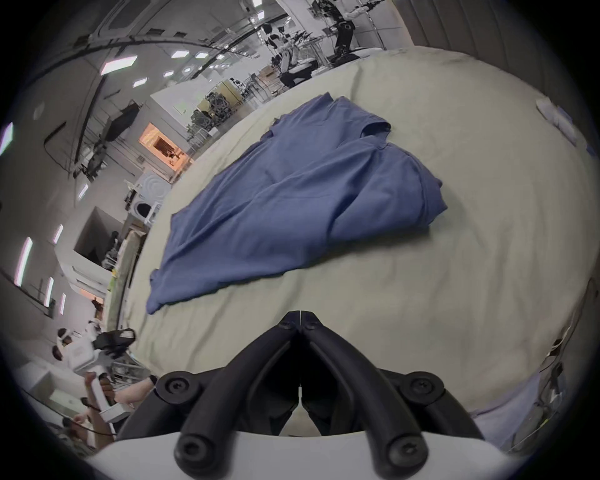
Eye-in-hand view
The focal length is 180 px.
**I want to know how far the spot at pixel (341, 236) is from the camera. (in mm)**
159 millimeters

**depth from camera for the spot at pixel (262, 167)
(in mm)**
330 millimeters

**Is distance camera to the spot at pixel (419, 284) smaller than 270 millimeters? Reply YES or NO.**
YES

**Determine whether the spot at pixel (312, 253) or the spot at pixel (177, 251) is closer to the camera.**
the spot at pixel (312, 253)

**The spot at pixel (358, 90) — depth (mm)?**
319 millimeters

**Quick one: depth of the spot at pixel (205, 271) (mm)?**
264 millimeters

